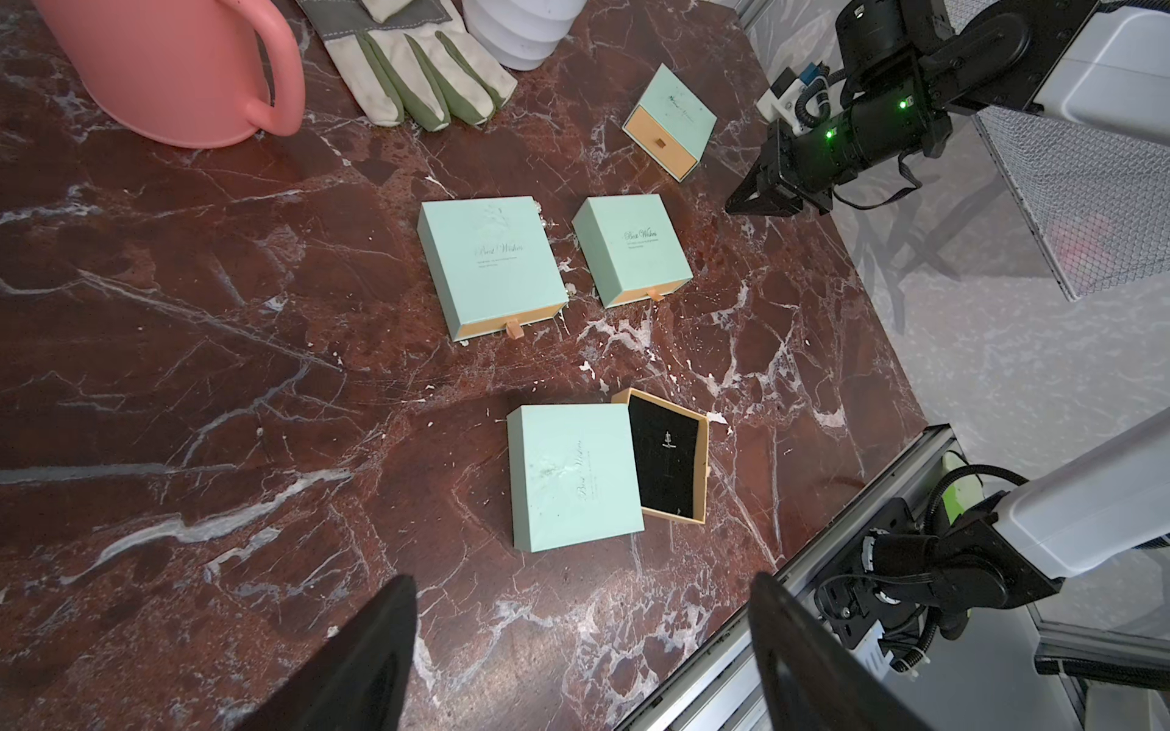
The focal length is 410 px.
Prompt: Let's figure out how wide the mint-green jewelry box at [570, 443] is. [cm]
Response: around 9.6 centimetres

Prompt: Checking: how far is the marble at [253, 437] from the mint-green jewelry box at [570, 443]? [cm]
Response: around 19.8 centimetres

